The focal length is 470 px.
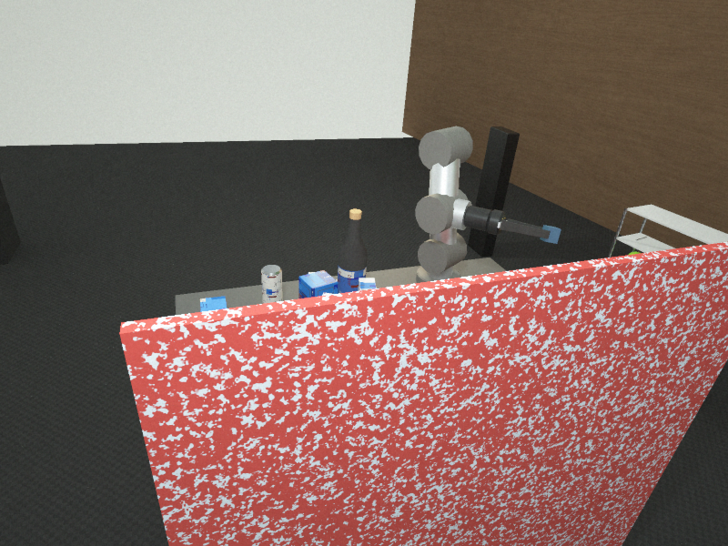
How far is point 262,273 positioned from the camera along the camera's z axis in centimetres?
122.1

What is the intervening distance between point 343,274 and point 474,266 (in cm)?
57.8

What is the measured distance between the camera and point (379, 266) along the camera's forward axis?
293.0 centimetres

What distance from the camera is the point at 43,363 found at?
198.1 centimetres

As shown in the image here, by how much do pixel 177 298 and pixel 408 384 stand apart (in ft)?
2.901

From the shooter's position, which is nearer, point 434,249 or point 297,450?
point 297,450

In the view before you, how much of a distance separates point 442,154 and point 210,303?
72.1 cm

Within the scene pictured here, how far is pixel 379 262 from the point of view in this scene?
2.973 m

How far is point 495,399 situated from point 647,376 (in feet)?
1.138

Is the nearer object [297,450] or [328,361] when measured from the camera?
[328,361]

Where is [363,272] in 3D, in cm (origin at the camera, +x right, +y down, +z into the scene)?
(-0.1, -0.1, 123.6)

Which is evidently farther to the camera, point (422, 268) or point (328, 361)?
point (422, 268)

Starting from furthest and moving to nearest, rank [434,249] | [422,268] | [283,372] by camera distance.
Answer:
[422,268] > [434,249] > [283,372]

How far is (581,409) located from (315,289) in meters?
0.582

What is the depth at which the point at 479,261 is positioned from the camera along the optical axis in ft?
5.398

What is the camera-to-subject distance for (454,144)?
1253 millimetres

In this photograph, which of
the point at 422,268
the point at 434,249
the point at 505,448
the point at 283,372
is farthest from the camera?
the point at 422,268

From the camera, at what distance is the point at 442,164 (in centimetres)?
127.3

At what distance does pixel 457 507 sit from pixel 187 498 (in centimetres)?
49.9

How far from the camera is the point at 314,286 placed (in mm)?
1058

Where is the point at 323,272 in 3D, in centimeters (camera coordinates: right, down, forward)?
(-9.6, -0.1, 111.5)

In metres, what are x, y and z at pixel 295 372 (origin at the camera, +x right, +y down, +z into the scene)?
(-0.085, 0.123, 0.580)

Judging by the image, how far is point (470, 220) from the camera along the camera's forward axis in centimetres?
125.2
